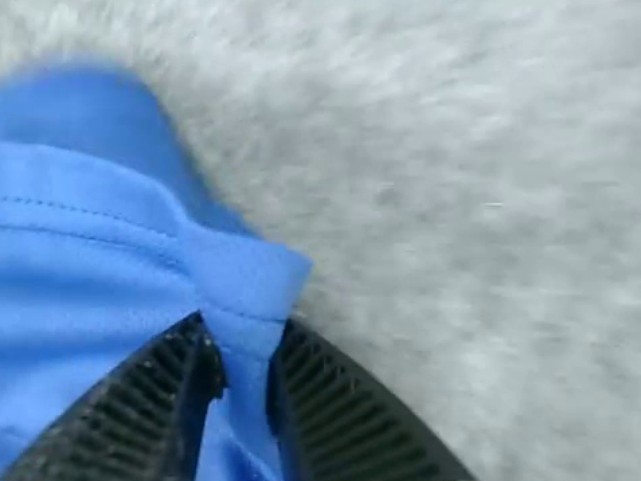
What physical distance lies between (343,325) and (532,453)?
0.242ft

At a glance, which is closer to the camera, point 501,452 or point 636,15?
point 636,15

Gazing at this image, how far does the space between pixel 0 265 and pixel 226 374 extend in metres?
0.071

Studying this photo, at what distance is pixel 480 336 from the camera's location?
0.606ft

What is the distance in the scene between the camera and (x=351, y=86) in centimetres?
16.4

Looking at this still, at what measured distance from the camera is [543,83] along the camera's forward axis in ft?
0.551

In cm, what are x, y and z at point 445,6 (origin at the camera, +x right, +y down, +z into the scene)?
(3.2, -6.1, 16.1)

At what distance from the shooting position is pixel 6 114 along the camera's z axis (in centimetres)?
14.7

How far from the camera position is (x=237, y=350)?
0.414ft

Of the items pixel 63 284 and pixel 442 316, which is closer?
pixel 63 284

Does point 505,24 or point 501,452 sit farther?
point 501,452

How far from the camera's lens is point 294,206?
0.560ft

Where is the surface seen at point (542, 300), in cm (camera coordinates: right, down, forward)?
(6.4, 1.7, 18.4)

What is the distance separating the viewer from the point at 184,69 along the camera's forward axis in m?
0.160

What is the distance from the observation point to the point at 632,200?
178 mm

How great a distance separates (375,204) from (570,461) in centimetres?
10.4

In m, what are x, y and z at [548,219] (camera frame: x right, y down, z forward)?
(0.064, -0.006, 0.178)

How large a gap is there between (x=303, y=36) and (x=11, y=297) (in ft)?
0.336

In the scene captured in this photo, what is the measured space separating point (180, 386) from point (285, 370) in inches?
0.79

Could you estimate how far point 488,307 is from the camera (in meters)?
0.183
